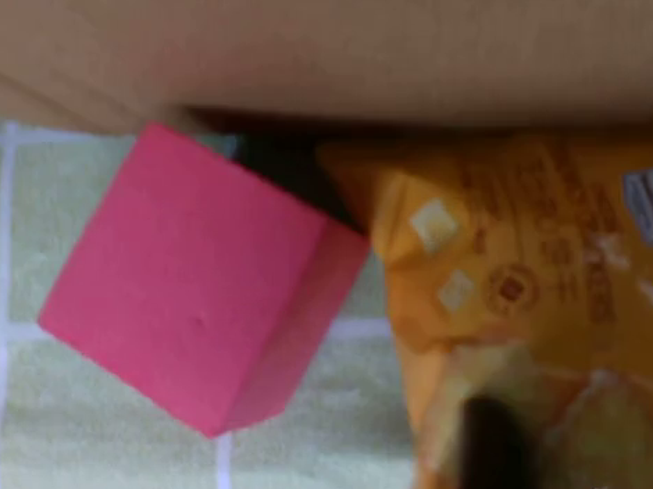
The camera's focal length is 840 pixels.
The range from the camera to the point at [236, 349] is 5 inches.
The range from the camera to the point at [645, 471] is 4 inches.
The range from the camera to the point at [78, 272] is 6 inches.
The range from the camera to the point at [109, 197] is 6 inches.
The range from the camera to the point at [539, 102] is 5 inches.
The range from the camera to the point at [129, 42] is 4 inches.
